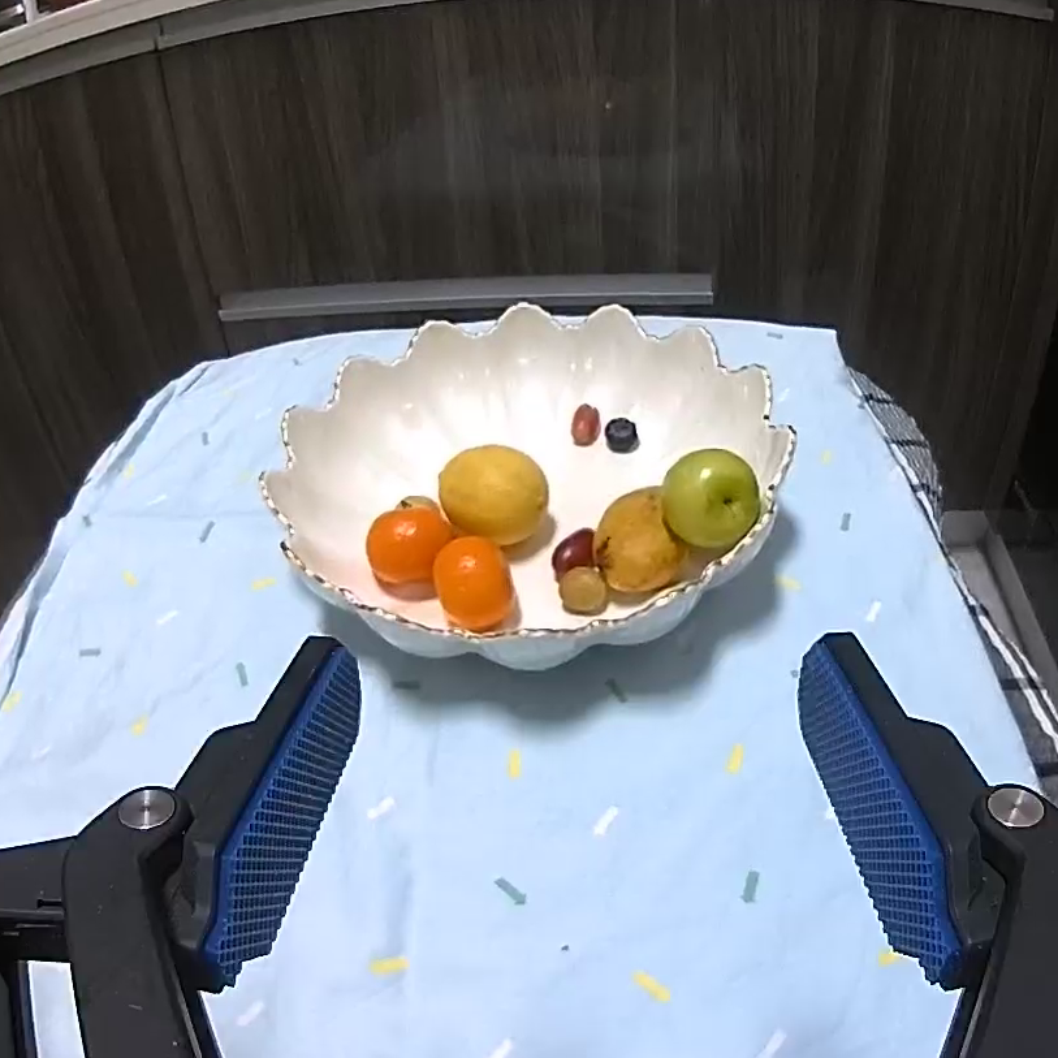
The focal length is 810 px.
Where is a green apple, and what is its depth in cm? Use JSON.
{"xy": [707, 492], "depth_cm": 36.8}
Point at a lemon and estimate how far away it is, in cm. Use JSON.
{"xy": [489, 492], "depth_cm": 40.6}
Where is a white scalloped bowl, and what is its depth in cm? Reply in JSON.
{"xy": [512, 380], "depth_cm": 52.7}
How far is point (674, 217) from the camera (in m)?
0.80
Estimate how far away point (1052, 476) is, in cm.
80.8
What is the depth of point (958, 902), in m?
0.06
